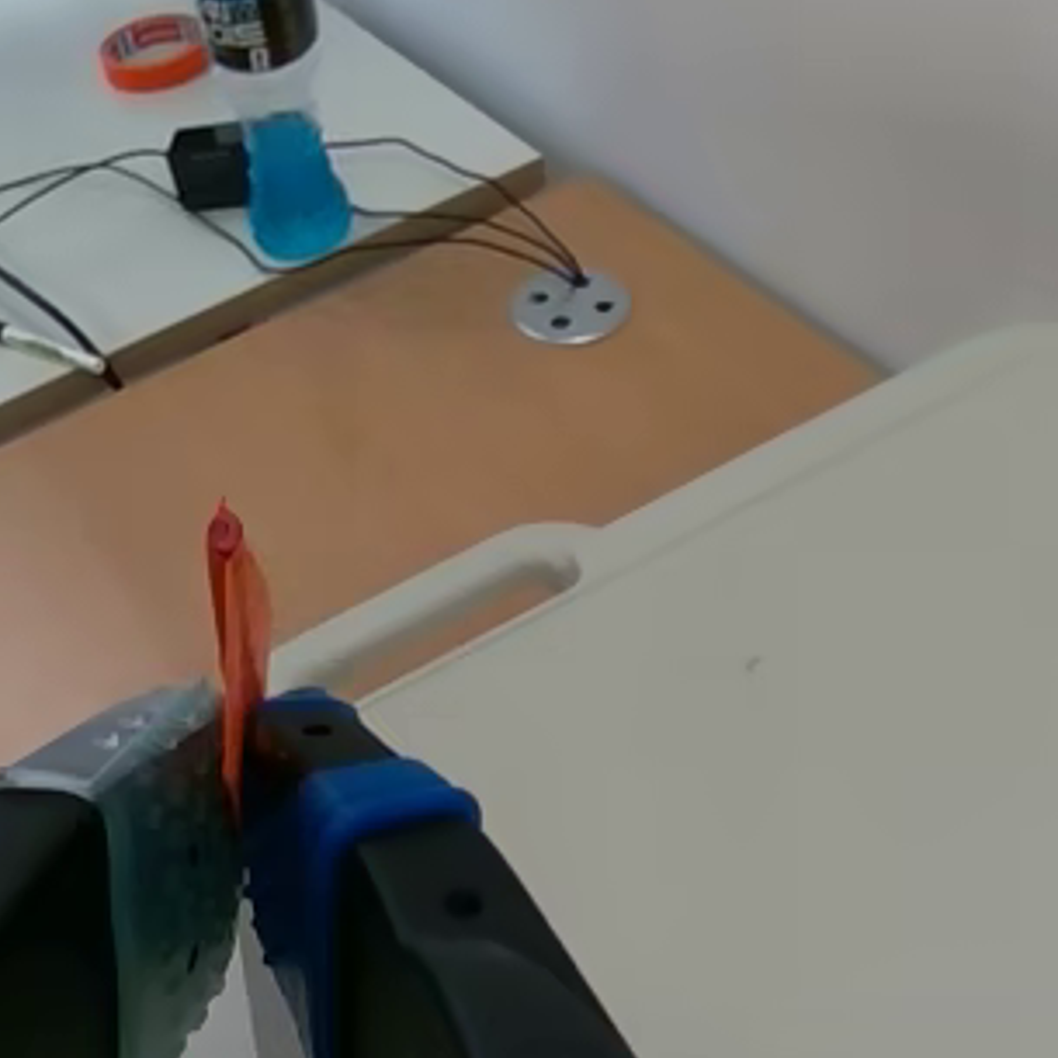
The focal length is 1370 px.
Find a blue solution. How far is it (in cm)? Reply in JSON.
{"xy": [303, 216], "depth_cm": 90.4}
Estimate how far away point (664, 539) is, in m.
0.43
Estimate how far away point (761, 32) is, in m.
0.74
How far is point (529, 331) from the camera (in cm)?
84.6
